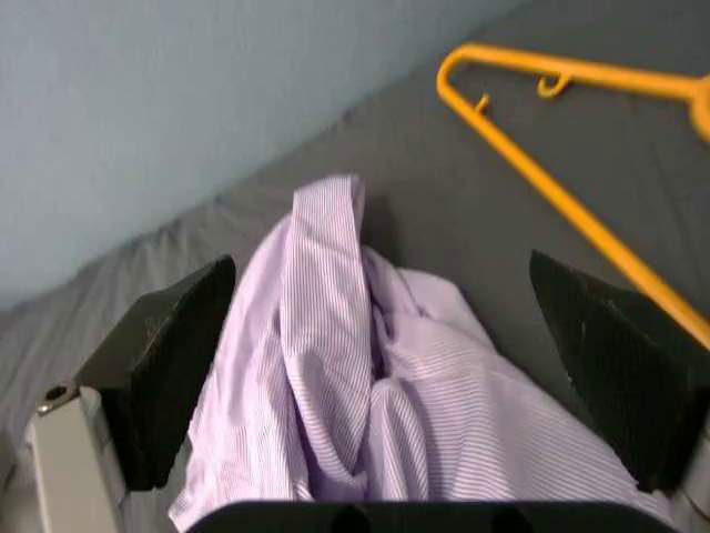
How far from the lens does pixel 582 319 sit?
94mm

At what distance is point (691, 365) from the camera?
0.231 ft

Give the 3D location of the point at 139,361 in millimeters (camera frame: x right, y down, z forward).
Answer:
(-45, 15, 77)

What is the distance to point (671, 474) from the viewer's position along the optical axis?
2.91 inches

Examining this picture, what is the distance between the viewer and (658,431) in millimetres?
74

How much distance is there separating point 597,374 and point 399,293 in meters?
0.193

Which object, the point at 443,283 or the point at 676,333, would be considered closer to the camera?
the point at 676,333

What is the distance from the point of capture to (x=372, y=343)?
26.1cm

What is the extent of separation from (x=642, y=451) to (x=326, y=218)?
246mm

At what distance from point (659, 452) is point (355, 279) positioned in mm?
211

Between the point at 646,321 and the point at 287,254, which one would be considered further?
the point at 287,254

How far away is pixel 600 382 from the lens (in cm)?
9.0

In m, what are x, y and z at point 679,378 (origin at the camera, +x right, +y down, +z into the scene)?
(0.064, 0.016, 0.070)

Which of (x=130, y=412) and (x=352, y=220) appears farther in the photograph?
(x=352, y=220)

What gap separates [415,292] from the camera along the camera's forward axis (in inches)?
11.02

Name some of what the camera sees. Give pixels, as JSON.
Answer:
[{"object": "lilac shirt", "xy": [366, 389]}, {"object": "orange hanger", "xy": [577, 212]}]

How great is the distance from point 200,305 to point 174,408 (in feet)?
0.071

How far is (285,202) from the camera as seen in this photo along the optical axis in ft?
1.630
